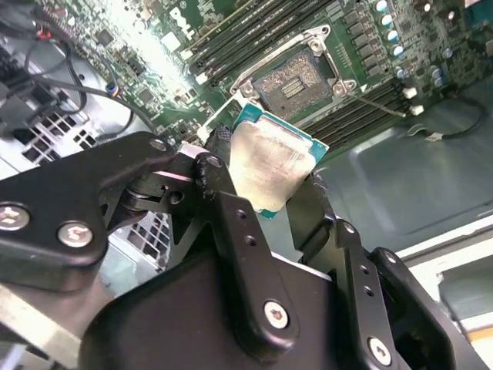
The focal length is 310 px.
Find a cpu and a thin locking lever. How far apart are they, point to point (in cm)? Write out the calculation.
Cpu: at (269, 165), depth: about 14.6 cm
Thin locking lever: at (386, 108), depth: about 29.3 cm
Offset across the image: about 14.0 cm
Depth offset = 29.3 - 14.6 = 14.7 cm
Distance = sqrt(offset across the image^2 + depth offset^2) = sqrt(14.0^2 + 14.7^2) = 20.3 cm
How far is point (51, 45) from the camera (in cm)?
27.7
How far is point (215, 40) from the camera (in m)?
0.261
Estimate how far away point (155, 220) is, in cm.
35.5
